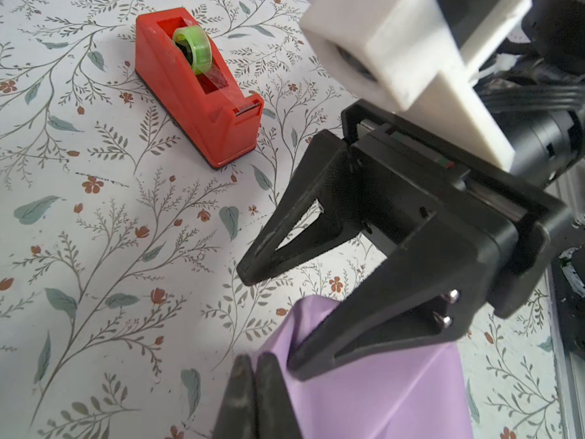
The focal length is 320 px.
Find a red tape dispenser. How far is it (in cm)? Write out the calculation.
Position in the image: (182, 67)
Edge pixels: (164, 107), (223, 60)
Span in pixels = √((223 − 164)² + (107 − 60)²) = 75 px
True span ≈ 7.6 cm
Distance = focal length × true span / span in pixels = 320 × 7.6 / 75 = 32.4 cm
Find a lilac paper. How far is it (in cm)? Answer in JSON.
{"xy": [383, 411], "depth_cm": 12.6}
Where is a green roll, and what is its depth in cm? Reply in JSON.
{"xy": [188, 37], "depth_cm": 30.5}
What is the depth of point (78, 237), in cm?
26.0
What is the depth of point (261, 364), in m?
0.085
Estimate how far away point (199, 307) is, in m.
0.259
